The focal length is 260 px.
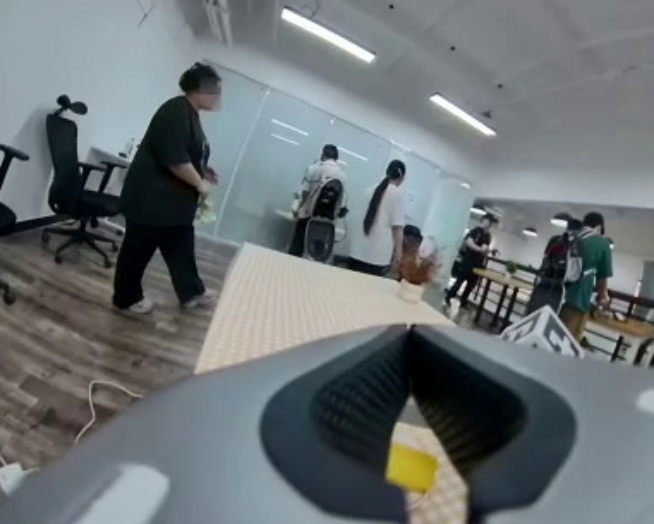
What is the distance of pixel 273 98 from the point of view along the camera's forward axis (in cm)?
339.9

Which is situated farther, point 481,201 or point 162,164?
point 481,201

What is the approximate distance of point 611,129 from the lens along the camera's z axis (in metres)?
1.908

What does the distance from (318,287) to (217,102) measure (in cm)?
139.1

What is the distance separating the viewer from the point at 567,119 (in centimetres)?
258.4

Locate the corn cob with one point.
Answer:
[412, 466]

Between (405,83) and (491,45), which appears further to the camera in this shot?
(405,83)

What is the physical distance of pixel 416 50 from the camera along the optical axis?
8.425ft

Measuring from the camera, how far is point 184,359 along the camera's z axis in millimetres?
1495

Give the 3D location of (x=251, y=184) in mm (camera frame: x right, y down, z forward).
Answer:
(-1123, -1069, 3718)

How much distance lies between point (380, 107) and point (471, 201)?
8.731 ft

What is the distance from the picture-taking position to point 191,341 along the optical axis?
5.497 feet

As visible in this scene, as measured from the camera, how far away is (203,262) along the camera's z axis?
2.974 metres

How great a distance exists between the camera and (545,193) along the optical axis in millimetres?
3078

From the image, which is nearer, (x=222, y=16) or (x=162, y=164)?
(x=162, y=164)

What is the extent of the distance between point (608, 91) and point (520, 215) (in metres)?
3.609

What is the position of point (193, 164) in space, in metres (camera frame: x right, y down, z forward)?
(-0.845, -0.550, 1.511)

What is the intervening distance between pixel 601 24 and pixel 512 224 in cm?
464.1
